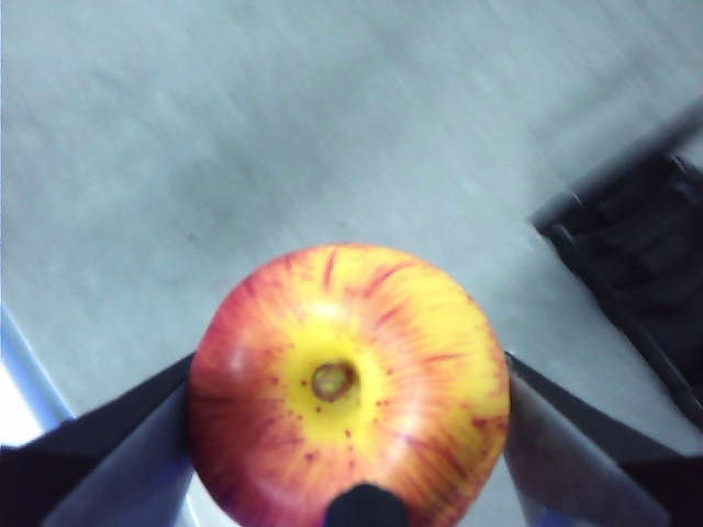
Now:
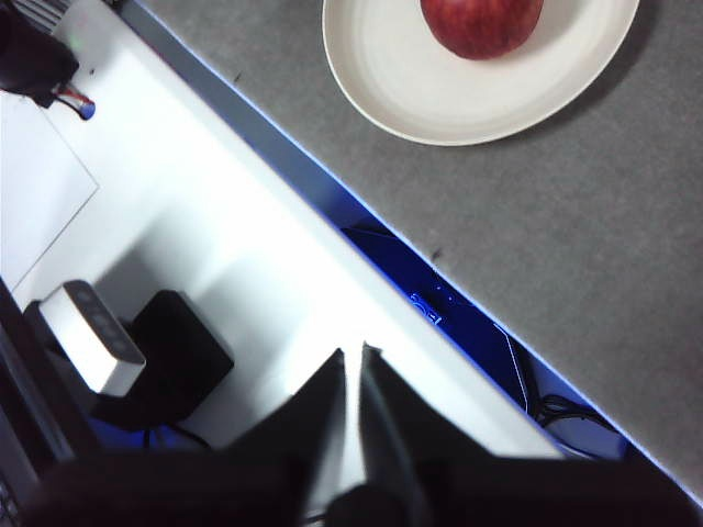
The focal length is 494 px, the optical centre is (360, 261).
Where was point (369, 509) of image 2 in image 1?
on the gripper
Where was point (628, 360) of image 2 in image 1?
out of view
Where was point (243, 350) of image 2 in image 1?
out of view
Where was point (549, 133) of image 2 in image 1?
out of view
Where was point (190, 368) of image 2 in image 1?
out of view
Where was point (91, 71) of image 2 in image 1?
out of view
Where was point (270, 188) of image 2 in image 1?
out of view
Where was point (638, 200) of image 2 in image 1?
out of view
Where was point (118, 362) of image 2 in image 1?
out of view
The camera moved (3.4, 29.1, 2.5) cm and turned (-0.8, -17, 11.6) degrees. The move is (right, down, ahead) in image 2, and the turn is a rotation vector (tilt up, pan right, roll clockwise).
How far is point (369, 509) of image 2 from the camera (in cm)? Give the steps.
In image 1: it moves with the camera, so can't triangulate
Depth ≈ 7.3 cm
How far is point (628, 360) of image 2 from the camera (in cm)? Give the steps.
In image 1: out of view, so can't triangulate
Depth ≈ 28.6 cm
